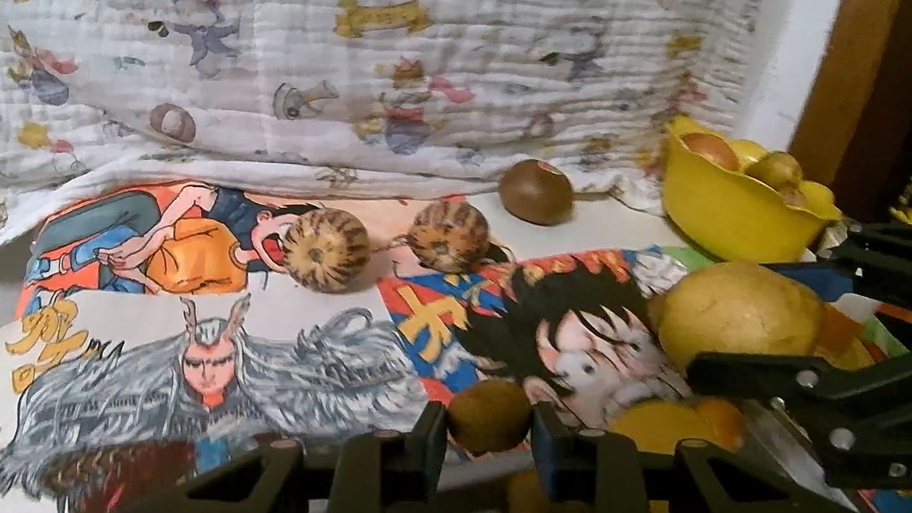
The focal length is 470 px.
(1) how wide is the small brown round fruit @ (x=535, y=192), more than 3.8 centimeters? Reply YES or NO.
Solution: YES
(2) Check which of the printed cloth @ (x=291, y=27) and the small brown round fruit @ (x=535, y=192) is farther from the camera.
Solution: The small brown round fruit is further.
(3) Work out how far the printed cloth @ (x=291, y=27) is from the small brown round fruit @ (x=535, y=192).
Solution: About 0.236 meters, straight-line.
